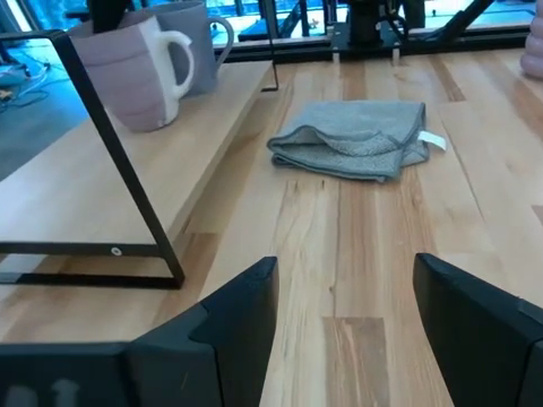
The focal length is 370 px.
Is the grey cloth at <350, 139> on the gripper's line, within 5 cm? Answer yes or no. yes
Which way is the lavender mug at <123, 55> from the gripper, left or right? left
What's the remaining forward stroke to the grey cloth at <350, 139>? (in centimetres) 29.5 cm
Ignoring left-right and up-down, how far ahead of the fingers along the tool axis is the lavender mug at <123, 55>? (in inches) 10.2 in
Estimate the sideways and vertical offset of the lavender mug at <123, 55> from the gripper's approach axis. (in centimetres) left: 18.0 cm, up: 7.2 cm
